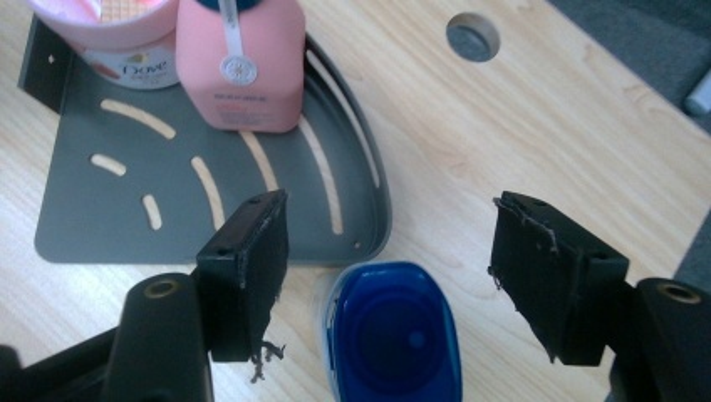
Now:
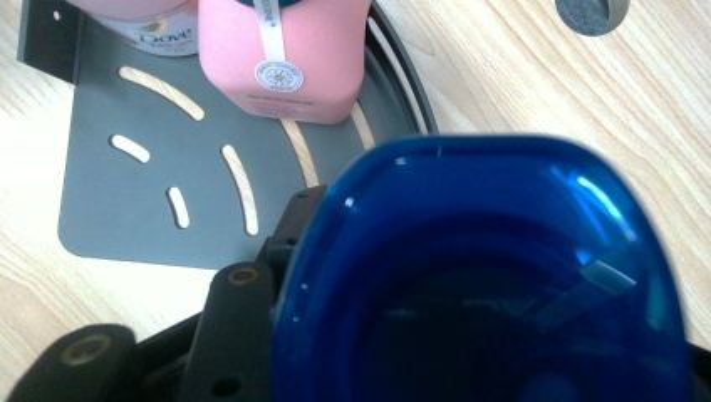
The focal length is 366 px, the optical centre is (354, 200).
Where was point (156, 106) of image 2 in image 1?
[133, 129]
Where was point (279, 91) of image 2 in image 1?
[239, 84]
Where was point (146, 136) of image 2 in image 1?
[123, 154]
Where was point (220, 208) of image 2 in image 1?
[190, 210]
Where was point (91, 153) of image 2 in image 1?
[71, 170]
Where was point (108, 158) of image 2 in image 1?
[87, 174]
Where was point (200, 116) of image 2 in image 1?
[172, 135]
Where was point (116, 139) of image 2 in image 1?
[95, 158]
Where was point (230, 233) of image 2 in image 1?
[199, 231]
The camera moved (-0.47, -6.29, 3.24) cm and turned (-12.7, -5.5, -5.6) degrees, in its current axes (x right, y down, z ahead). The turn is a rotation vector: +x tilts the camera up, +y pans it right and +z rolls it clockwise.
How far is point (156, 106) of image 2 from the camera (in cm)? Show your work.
In image 1: (133, 129)
Lens distortion: small
With the camera's turn undone = (133, 129) rotated by (12.7, 5.5, 5.6) degrees = (176, 25)
Shift in y = 25 - 106 = -81 px
Pixels from centre = 25 - 200 = -175 px
Depth = (focal length × move down - pixels from centre × move ahead) / shift = (366 × (-6.29) - (-175) × 3.24) / (-81) = (-2302.14 - (-567)) / (-81) = -1735.14 / (-81) = 21.4 cm
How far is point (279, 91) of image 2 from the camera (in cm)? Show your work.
In image 1: (239, 84)
Lens distortion: small
With the camera's turn undone = (239, 84) rotated by (12.7, 5.5, 5.6) degrees = (284, -20)
Shift in y = -20 - 91 = -111 px
Pixels from centre = -20 - 200 = -220 px
Depth = (focal length × move down - pixels from centre × move ahead) / shift = (366 × (-6.29) - (-220) × 3.24) / (-111) = (-2302.14 - (-712.8)) / (-111) = -1589.34 / (-111) = 14.3 cm
